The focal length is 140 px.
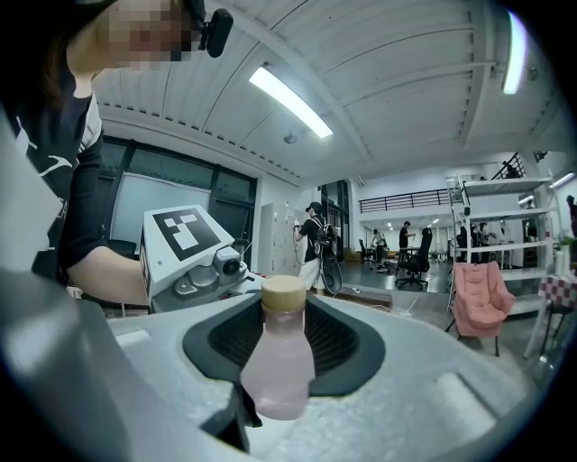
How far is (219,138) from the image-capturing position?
2.100 meters

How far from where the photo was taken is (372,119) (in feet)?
4.929

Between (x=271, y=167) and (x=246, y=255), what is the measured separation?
2109mm

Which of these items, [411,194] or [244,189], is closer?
[244,189]

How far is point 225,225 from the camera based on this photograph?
2.661 m

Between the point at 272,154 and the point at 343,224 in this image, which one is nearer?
the point at 272,154

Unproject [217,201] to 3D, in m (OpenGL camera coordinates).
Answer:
(-1.363, 0.509, -2.516)

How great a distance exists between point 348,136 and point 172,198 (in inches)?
127.77

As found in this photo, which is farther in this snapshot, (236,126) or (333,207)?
(333,207)

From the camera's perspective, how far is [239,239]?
9.478 feet

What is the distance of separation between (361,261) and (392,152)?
12.981 feet

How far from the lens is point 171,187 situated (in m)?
1.963

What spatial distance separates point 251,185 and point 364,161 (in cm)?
258.9

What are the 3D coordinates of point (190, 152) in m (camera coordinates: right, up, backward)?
(-1.780, 1.383, -2.043)

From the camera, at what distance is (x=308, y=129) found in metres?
1.909

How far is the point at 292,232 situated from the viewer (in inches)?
110.32

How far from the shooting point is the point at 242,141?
2227 mm
